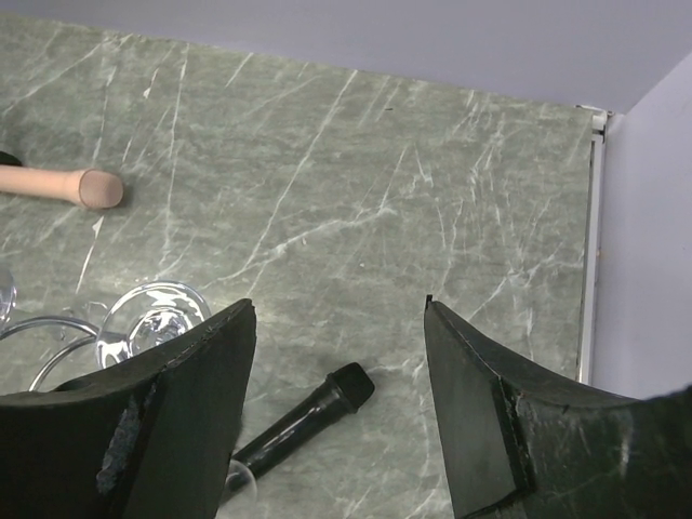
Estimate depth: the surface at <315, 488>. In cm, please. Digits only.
45
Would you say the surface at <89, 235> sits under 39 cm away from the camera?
no
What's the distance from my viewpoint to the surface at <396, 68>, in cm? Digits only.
57
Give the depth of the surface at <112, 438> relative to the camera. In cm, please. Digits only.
6
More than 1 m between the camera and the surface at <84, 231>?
no
